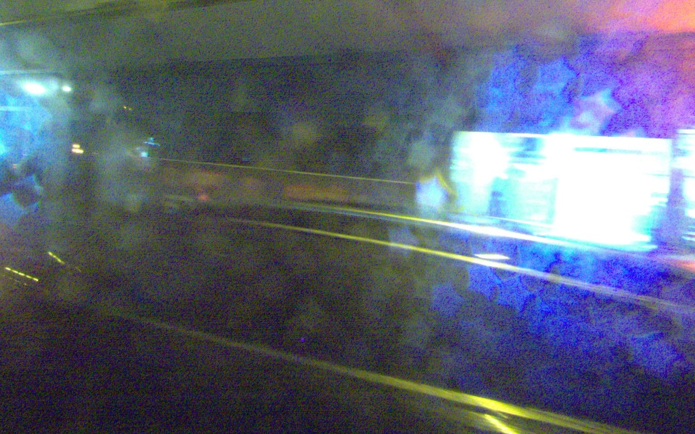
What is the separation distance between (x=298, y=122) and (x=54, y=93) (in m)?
6.83

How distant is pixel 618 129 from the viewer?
5914 millimetres

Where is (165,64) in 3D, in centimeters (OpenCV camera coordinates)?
(-354, -284, 927)

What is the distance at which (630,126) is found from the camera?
5.85 m

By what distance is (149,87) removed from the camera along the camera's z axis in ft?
31.4

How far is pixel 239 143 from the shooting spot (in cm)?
1322

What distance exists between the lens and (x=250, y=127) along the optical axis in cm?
1338

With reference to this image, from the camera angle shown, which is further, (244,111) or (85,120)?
(85,120)

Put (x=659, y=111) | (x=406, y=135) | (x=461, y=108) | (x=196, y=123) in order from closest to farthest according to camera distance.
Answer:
(x=659, y=111), (x=461, y=108), (x=406, y=135), (x=196, y=123)

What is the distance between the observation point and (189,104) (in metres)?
9.04

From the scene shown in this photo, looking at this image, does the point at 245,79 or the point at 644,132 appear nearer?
the point at 644,132

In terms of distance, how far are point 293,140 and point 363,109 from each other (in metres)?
1.42

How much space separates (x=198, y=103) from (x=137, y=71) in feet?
6.18

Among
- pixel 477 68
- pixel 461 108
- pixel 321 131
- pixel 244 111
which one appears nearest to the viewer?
pixel 477 68

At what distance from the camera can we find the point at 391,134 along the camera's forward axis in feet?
23.7

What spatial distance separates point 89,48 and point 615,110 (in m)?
8.84

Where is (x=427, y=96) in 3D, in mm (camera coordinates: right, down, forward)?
(1079, -1593, 6847)

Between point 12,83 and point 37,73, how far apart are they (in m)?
2.32

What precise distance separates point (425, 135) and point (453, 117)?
430 millimetres

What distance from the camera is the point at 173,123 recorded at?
11335 millimetres

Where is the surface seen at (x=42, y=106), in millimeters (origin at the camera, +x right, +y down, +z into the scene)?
(-7411, -2573, 11402)

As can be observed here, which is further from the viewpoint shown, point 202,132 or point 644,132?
point 202,132

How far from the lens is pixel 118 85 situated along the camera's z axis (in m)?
10.0
